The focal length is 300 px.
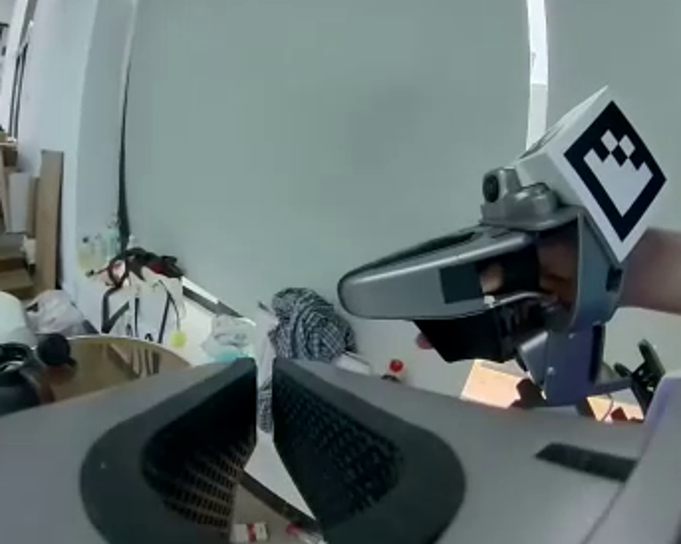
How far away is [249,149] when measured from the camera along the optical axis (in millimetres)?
874

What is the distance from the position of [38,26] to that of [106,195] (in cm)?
234.7

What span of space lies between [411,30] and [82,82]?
4.948 ft

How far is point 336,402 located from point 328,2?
957 millimetres

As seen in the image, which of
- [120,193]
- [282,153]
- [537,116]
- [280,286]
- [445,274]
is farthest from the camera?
[120,193]

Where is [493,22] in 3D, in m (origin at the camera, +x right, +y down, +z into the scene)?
(0.374, -0.517, 0.516)

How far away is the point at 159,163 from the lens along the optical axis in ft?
3.592

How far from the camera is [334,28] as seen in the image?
660 mm

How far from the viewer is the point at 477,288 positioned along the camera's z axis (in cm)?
16.1

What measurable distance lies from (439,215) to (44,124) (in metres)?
2.500

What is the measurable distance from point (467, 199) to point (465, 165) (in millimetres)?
73

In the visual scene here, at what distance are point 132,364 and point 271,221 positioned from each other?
2.101 feet

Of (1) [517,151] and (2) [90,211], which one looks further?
(2) [90,211]

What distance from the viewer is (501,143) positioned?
1.932 feet

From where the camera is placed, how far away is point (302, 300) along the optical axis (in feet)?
2.350

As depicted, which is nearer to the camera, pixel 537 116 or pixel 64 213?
pixel 537 116

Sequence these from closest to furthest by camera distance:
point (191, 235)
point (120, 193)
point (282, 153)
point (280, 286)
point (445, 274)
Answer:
point (445, 274) < point (282, 153) < point (280, 286) < point (191, 235) < point (120, 193)

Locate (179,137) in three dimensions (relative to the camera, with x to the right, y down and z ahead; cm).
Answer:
(-63.4, -53.0, 100.2)

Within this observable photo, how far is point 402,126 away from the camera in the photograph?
0.666m

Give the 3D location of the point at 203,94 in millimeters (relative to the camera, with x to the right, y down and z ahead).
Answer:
(-489, -656, 902)

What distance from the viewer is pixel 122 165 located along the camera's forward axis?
1232mm

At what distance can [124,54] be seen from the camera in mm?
1006
